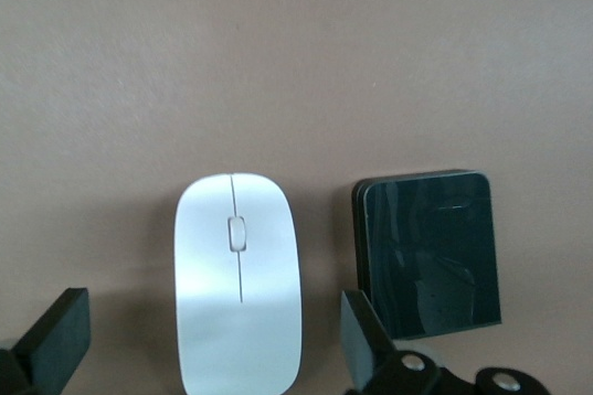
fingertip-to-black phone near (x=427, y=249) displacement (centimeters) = 10.5 right; 0.0 up; 5.5 forward
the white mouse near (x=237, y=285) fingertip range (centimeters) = 3.6
